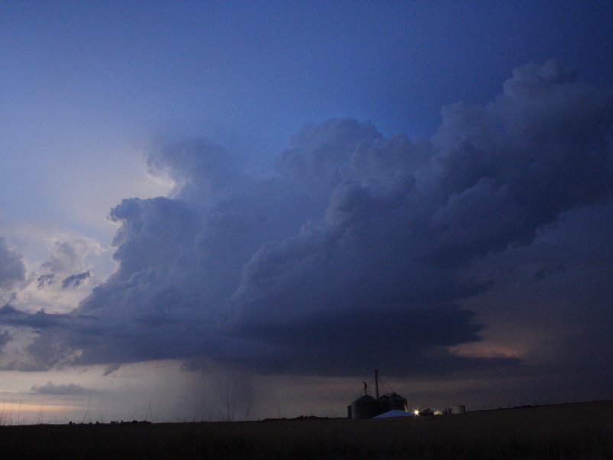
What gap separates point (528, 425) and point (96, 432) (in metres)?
36.7

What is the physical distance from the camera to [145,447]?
91.7 ft

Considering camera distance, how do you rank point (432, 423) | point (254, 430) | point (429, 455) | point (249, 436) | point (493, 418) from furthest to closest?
point (493, 418), point (432, 423), point (254, 430), point (249, 436), point (429, 455)

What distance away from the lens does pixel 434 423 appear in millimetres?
59124

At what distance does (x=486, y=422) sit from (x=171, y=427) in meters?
33.4

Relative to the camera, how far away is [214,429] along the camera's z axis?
113 ft

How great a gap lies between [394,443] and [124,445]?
15.7m

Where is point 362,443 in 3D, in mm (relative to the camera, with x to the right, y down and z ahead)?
(3444, 12999, 33242)

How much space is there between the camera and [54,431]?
39261 mm

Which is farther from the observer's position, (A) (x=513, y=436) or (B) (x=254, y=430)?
(B) (x=254, y=430)

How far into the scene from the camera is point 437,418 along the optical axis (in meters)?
78.1

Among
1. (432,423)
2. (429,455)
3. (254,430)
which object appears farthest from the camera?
(432,423)

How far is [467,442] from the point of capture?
32840 millimetres

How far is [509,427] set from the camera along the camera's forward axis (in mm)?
46812

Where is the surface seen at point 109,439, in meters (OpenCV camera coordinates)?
(-10.44, 11.14, 29.33)

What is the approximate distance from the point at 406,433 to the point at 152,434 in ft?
63.9

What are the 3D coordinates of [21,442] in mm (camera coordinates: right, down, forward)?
(-15106, 11257, 29330)

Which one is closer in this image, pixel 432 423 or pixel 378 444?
pixel 378 444

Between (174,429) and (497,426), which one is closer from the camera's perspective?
(174,429)

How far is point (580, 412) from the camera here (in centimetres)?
7356

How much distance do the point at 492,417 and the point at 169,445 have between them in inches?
2284

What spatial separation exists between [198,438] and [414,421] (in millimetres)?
46914

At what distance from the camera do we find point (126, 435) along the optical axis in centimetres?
3261
